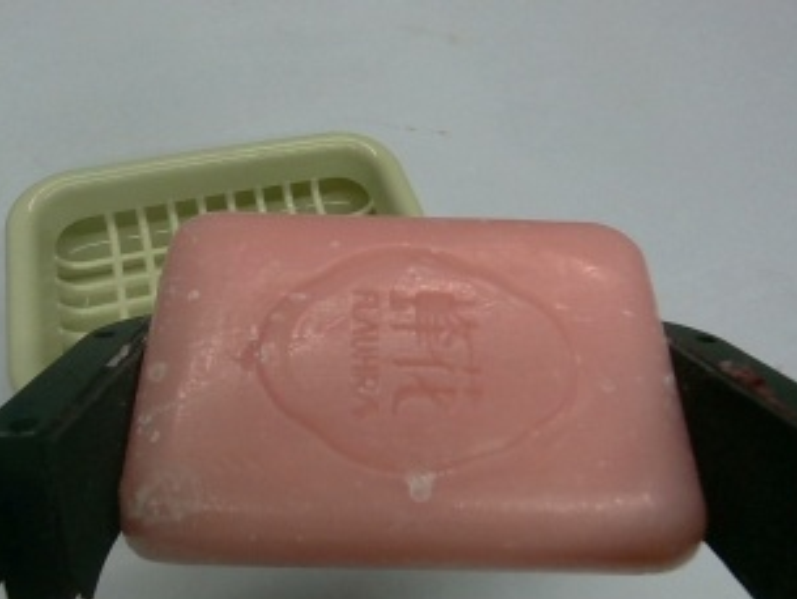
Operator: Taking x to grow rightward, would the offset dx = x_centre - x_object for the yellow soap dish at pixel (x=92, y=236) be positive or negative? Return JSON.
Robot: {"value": "positive"}
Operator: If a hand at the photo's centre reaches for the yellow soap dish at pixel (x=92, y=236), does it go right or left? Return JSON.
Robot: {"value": "left"}
